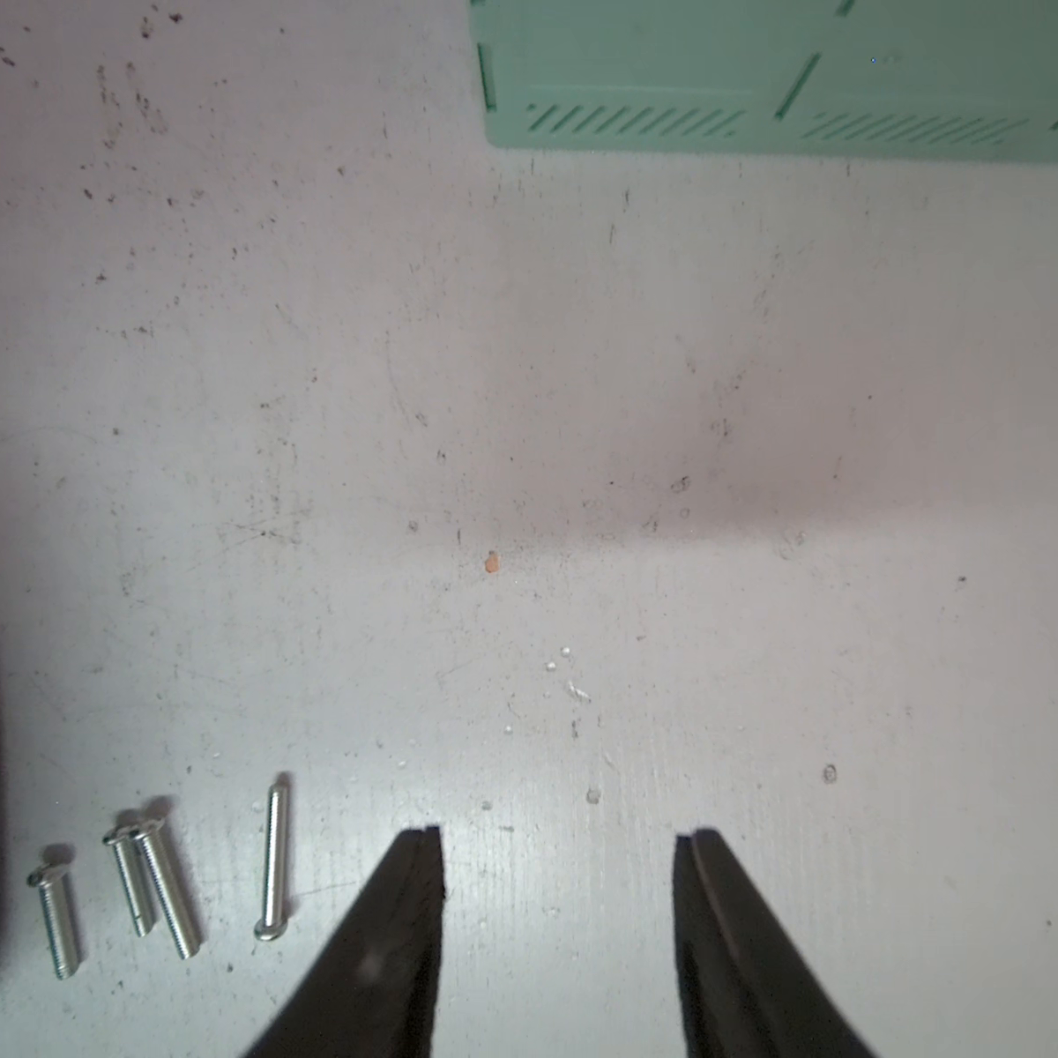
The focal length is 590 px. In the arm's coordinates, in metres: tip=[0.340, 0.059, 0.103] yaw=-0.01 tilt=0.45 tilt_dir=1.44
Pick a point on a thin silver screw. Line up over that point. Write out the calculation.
Thin silver screw: pixel (48, 875)
Going straight down, the gripper lands at: (558, 692)
Offset right in the picture ~ -0.155 m
Offset up in the picture ~ -0.050 m
Picture right, in the arm's axes = (cos(yaw), sin(yaw)) = (cos(-0.01), sin(-0.01)) = (1.000, -0.010)
Picture up, in the arm's axes = (-sin(yaw), cos(yaw)) = (0.010, 1.000)
Move = offset right * picture right + offset up * picture up = -0.155 * (1.000, -0.010) + (-0.050) * (0.010, 1.000) = (-0.155, -0.048) m
Target = tip + move = (0.340, 0.059) + (-0.155, -0.048) = (0.185, 0.011) m
Distance to move = sqrt((-0.155)**2 + (-0.048)**2) = 0.162 m
Already lined up (within 0.02 m)? 0.162 >= 0.02, so no
